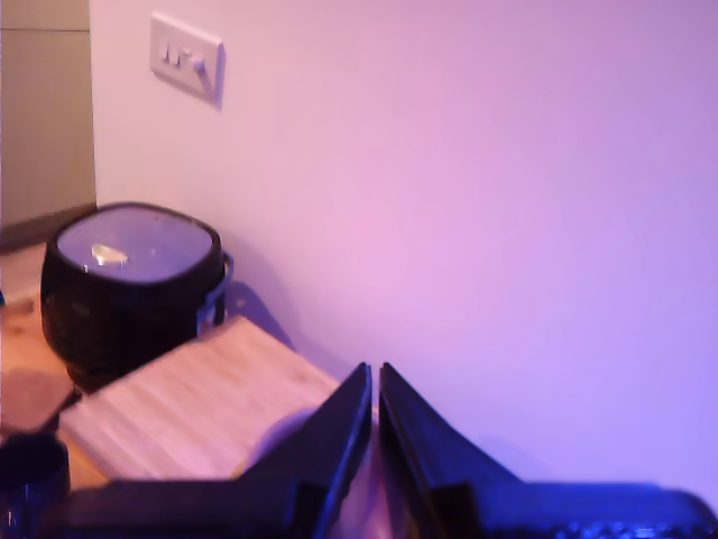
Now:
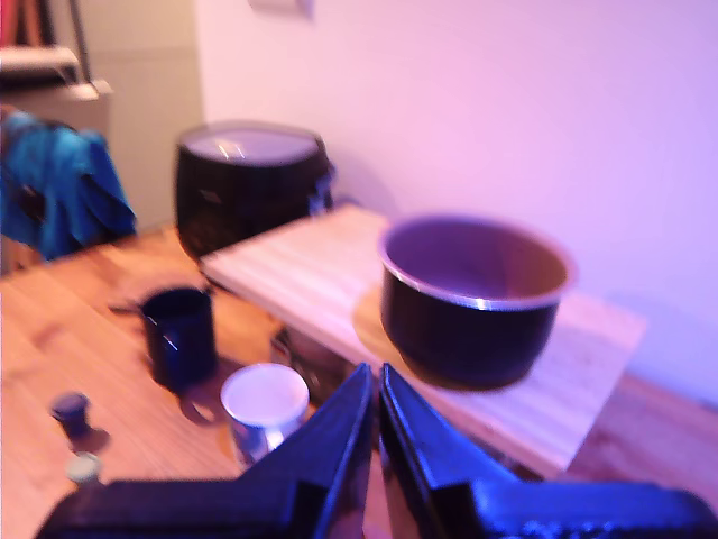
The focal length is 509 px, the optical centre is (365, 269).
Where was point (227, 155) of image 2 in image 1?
[103, 266]
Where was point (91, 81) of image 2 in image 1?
out of view
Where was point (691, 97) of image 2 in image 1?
[569, 299]
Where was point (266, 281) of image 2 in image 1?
[130, 451]
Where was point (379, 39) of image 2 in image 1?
[286, 154]
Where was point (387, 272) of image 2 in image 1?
hidden
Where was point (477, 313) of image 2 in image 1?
out of view
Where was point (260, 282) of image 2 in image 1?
[123, 453]
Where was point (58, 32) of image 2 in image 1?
out of view
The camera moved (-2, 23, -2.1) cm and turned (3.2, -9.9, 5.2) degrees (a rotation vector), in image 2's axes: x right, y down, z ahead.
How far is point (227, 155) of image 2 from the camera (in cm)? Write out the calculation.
Same point in image 1: (103, 266)
Lens distortion: small
With the camera's turn undone = (103, 266) rotated by (-3.2, 9.9, -5.2) degrees = (208, 312)
Shift in y = 312 - 155 = 157 px
Pixels from centre = 312 - 269 = 43 px
Depth = (focal length * move down - pixels from centre * move ahead) / shift = (509 * 23 - 43 * (-2.1)) / 157 = (11707 - (-90.3)) / 157 = 11797.3 / 157 = 75.1 cm
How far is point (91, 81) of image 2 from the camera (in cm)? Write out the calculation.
Same point in image 1: out of view, so can't triangulate
Depth by eye ~ 181.1 cm
